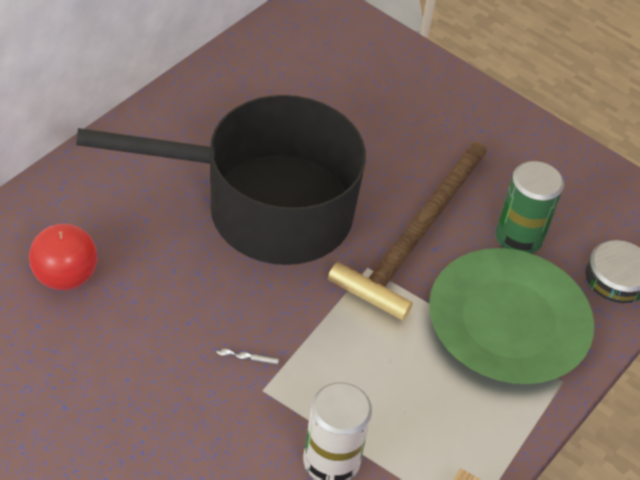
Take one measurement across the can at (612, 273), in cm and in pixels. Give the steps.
Actual size ≈ 8.4 cm
Edges: (612, 240), (612, 301)
Size in the image = 301 - 240 = 61 px
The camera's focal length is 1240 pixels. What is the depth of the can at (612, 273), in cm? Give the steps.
Distance from the camera = focal length · actual size / size in the image = 1240 · 8.4 / 61 = 170.8 cm
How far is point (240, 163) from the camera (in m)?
1.705
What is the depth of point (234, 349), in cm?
151.7
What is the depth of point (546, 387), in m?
1.522
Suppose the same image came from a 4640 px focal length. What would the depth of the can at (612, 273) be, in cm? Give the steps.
Distance from the camera = focal length · actual size / size in the image = 4640 · 8.4 / 61 = 639.0 cm
